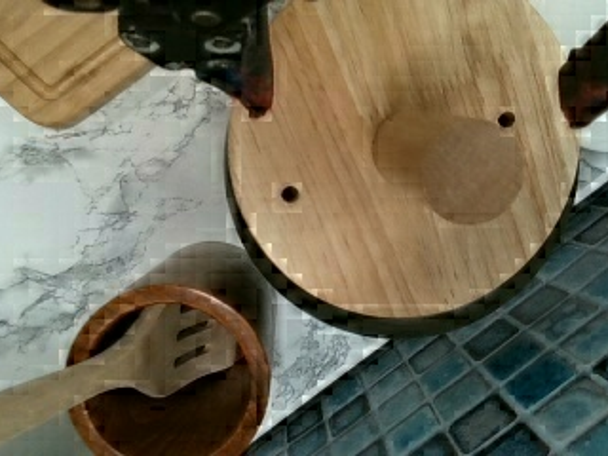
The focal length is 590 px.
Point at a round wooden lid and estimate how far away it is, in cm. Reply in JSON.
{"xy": [401, 170], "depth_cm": 19.3}
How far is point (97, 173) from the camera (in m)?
0.391
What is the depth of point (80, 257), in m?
0.397
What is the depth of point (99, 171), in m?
0.391
